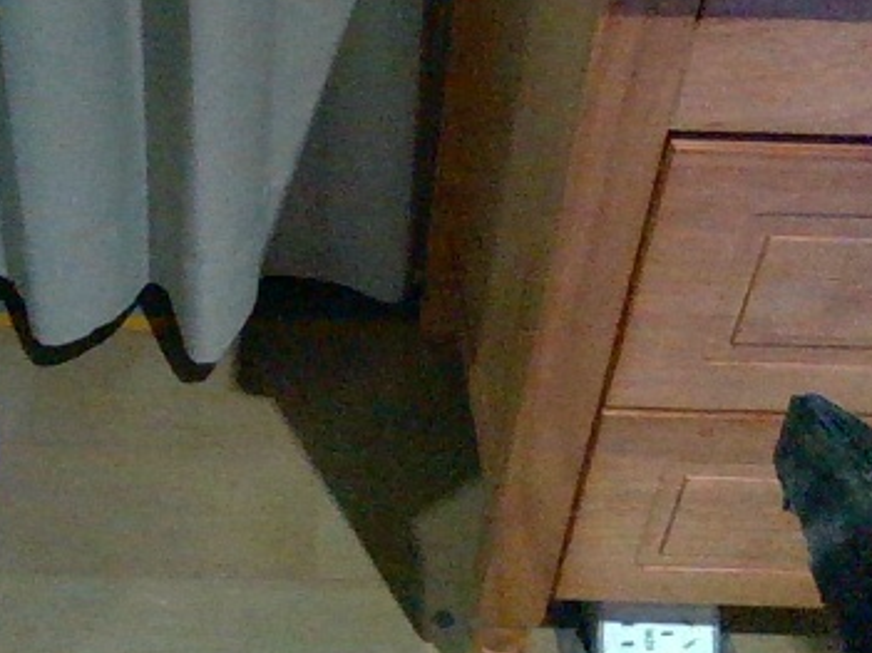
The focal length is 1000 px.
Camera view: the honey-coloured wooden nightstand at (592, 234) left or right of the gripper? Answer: Confirmed: right.
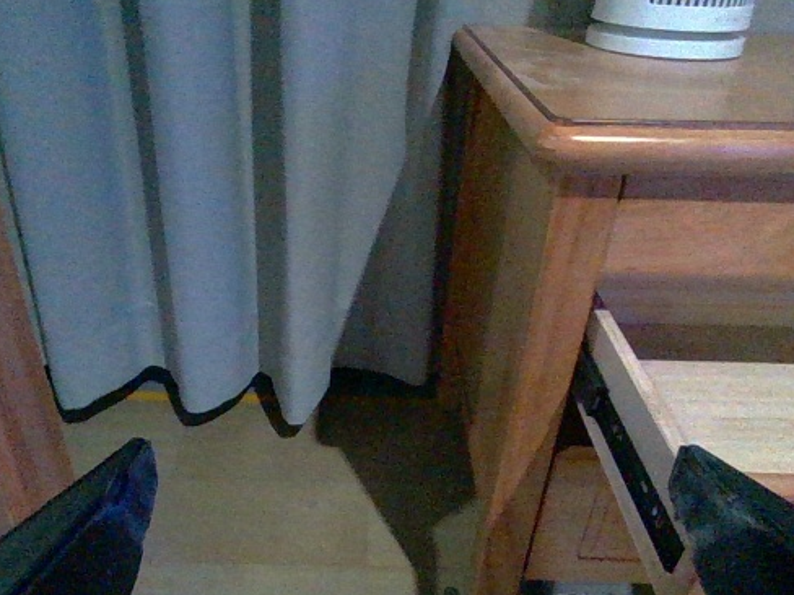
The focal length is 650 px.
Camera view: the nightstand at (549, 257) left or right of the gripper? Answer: Confirmed: right.
